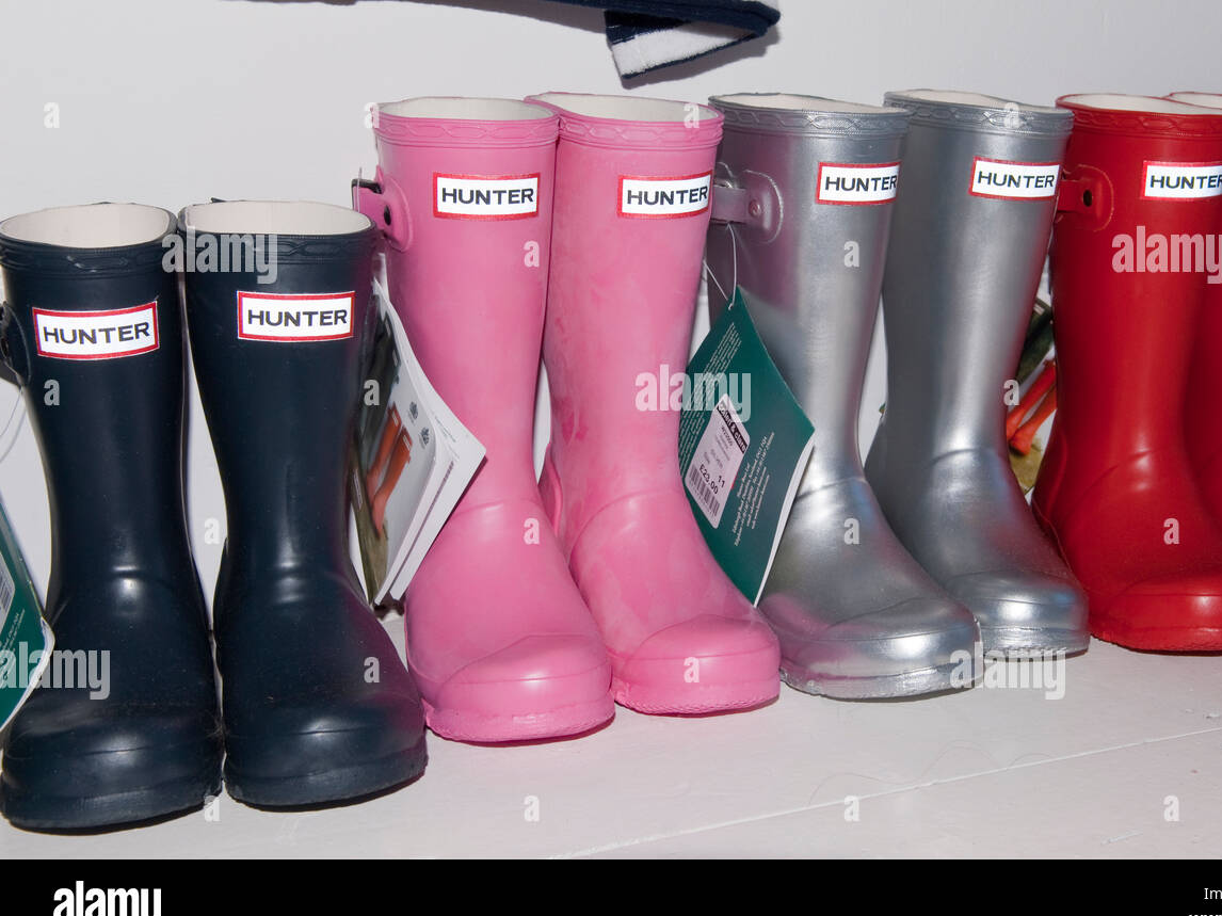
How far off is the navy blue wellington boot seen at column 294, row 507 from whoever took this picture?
roughly 36.5 inches
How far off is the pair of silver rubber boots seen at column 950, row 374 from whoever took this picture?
roughly 41.4 inches
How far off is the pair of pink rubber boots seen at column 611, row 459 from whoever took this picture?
roughly 39.3 inches
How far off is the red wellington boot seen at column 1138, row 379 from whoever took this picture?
roughly 42.1 inches
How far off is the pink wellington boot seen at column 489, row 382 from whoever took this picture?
roughly 37.9 inches
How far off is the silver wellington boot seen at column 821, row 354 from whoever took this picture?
roughly 39.8 inches
